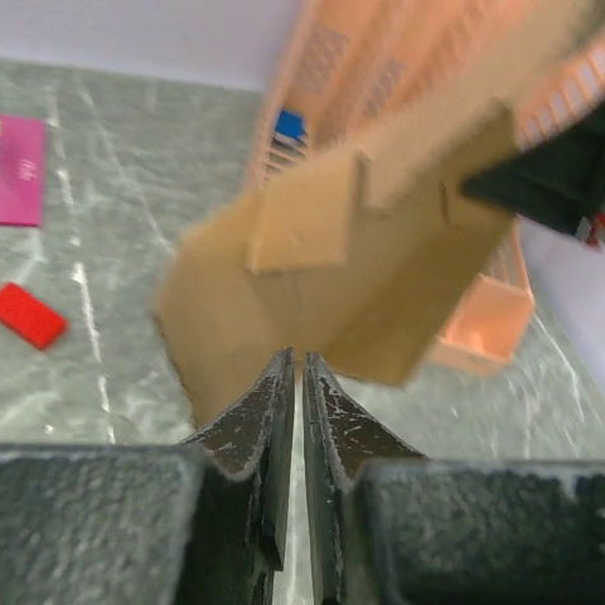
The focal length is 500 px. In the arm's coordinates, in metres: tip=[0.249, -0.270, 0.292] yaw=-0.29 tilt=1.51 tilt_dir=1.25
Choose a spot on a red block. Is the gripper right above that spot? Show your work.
Red block: at (11, 305)
Where the gripper would land: (149, 539)
Error right in the picture ≈ -0.141 m
Error up in the picture ≈ 0.154 m
Picture right, in the arm's axes = (cos(yaw), sin(yaw)) = (cos(-0.29), sin(-0.29)) = (0.958, -0.286)
Picture up, in the arm's axes = (-sin(yaw), cos(yaw)) = (0.286, 0.958)
Move = error right · picture right + error up · picture up = -0.141 · (0.958, -0.286) + 0.154 · (0.286, 0.958) = (-0.091, 0.188) m
Target = tip + move = (0.249, -0.270) + (-0.091, 0.188) = (0.158, -0.082) m
Length of the move = √((-0.091)² + 0.188²) = 0.209 m
Lined up (within 0.02 m)? 0.209 ≥ 0.02, so no
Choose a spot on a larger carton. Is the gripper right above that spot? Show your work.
Larger carton: at (410, 238)
Where the gripper would land: (149, 539)
Error right in the picture ≈ 0.099 m
Error up in the picture ≈ 0.150 m
Picture right, in the arm's axes = (cos(yaw), sin(yaw)) = (cos(-0.29), sin(-0.29)) = (0.958, -0.286)
Picture up, in the arm's axes = (-sin(yaw), cos(yaw)) = (0.286, 0.958)
Move = error right · picture right + error up · picture up = 0.099 · (0.958, -0.286) + 0.150 · (0.286, 0.958) = (0.138, 0.115) m
Target = tip + move = (0.249, -0.270) + (0.138, 0.115) = (0.387, -0.155) m
Length of the move = √(0.138² + 0.115²) = 0.180 m
Lined up (within 0.02 m)? 0.180 ≥ 0.02, so no
